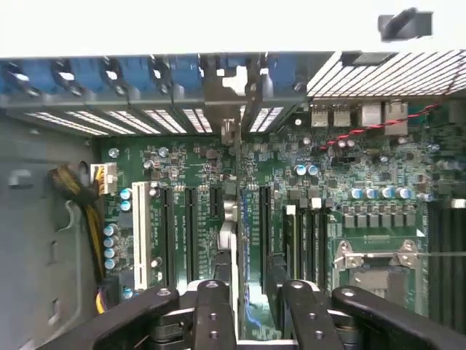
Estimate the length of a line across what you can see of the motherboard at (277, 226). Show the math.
Physical size ~ 27.3 cm
Edges: (104, 233), (428, 220)
Size in the image = sqrt((428 - 104)**2 + (233 - 220)**2) = 324 px
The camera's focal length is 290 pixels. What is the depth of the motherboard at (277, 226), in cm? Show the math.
Depth = focal length * physical size / size in the image = 290 * 27.3 / 324 = 24.4 cm
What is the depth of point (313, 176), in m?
0.24
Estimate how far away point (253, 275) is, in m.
0.24
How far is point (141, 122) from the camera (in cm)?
18.0
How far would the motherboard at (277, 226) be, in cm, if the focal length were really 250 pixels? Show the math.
Depth = focal length * physical size / size in the image = 250 * 27.3 / 324 = 21.1 cm
